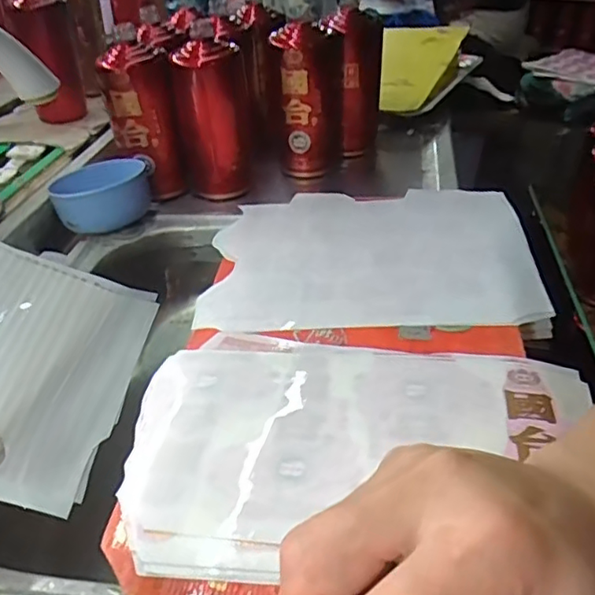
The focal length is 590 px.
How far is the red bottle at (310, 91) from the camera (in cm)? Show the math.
Opposite edges: (305, 22), (305, 179)
Physical size ≈ 19.0 cm
Size in the image = 179 - 22 = 157 px
Distance from the camera = focal length * physical size / size in the image = 590 * 19.0 / 157 = 71.4 cm
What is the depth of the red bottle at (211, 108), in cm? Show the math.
Opposite edges: (204, 37), (225, 200)
Physical size ≈ 19.7 cm
Size in the image = sqrt((225 - 204)^2 + (200 - 37)^2) = 164 px
Distance from the camera = focal length * physical size / size in the image = 590 * 19.7 / 164 = 70.9 cm
